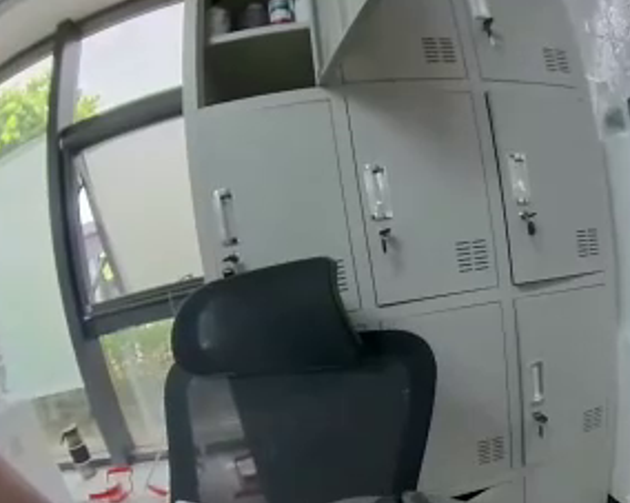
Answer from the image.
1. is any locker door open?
Yes, one at the top.
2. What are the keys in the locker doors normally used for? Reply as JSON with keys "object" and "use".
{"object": "keys", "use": "locking and unlocking the locker doors"}
3. how far is it the point at <524, 105> to the chair at <291, 411>
80 cm
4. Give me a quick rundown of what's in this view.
A black office chair with a headrest stands in front of a bank of grey metal lockers, several with keys in their locks. One upper locker is open with a few items on its shelf. On the left are dark-framed windows with greenery outside, and some red items lie near the bottom.
5. For the chair at <291, 411> and the point at <83, 382>, which is farther from the camera?
the point at <83, 382>
